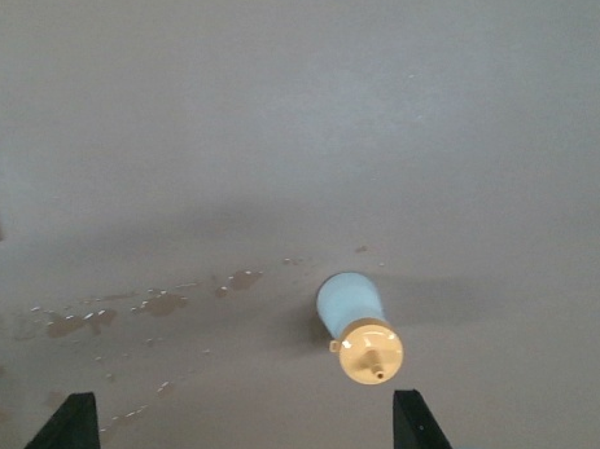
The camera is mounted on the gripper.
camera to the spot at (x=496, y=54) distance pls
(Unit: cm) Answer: 55.1
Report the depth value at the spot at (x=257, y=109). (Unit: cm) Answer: 55.1
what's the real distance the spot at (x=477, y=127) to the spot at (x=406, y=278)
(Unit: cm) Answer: 18.7
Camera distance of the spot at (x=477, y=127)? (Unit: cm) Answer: 56.1
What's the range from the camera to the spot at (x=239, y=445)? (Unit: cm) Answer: 60.3
